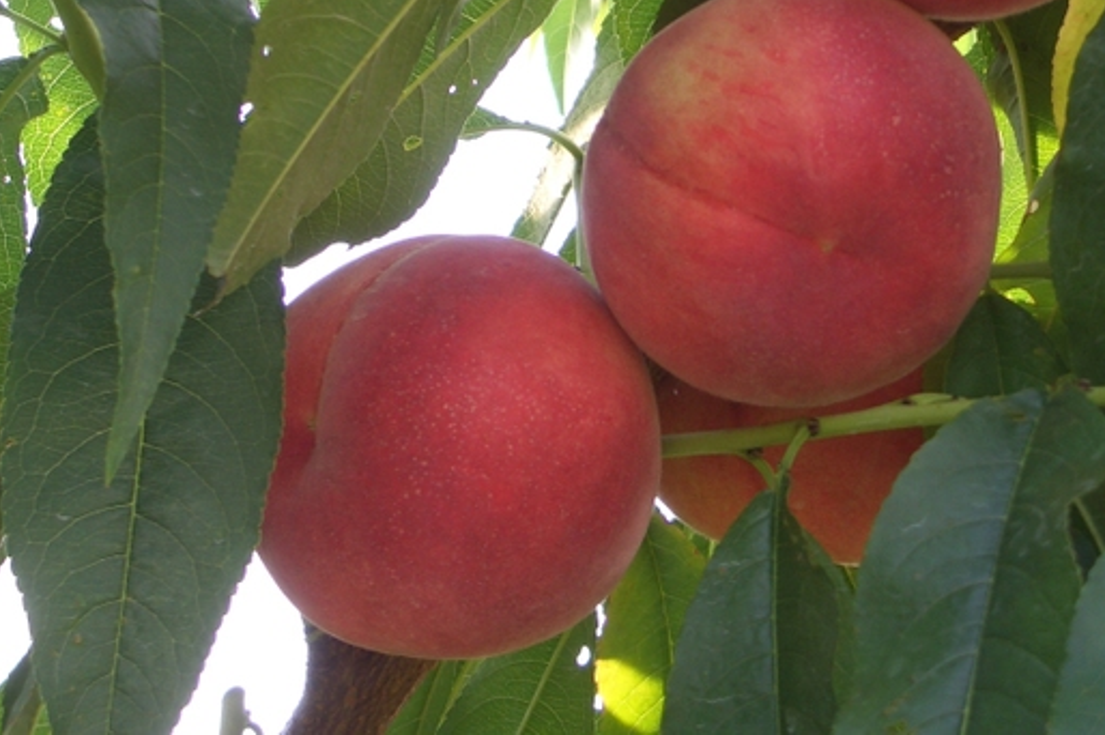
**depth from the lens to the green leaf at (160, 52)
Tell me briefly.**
I'd estimate 44.5 centimetres.

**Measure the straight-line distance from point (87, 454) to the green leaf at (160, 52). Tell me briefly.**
That's roughly 7.3 centimetres.

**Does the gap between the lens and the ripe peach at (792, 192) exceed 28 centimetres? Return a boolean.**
True

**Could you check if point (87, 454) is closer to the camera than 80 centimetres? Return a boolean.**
True

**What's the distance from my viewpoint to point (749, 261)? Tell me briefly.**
Point (749, 261) sits about 45.1 centimetres away.

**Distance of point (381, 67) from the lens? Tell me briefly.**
Looks like 47.0 centimetres.

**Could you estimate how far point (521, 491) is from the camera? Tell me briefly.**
46.1 centimetres, roughly.

